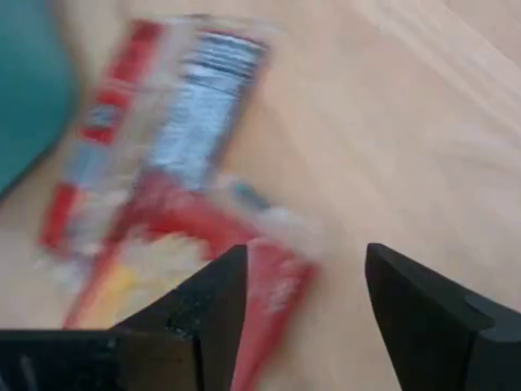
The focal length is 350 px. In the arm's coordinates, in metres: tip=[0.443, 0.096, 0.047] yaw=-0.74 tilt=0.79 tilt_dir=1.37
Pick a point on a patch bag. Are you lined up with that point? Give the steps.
Patch bag: pixel (183, 120)
Spot straight below the gripper: (345, 268)
Gap right in the image ≈ -0.080 m
Gap up in the image ≈ 0.081 m
Image right, in the arm's axes = (cos(yaw), sin(yaw)) = (cos(-0.74), sin(-0.74)) = (0.738, -0.674)
Image up, in the arm's axes = (-sin(yaw), cos(yaw)) = (0.674, 0.738)
Move = gap right × image right + gap up × image up = -0.080 × (0.738, -0.674) + 0.081 × (0.674, 0.738) = (-0.004, 0.114) m
Target = tip + move = (0.443, 0.096) + (-0.004, 0.114) = (0.439, 0.210) m
Length of the move = √((-0.004)² + 0.114²) = 0.114 m
Lined up (within 0.02 m)? 0.114 ≥ 0.02, so no
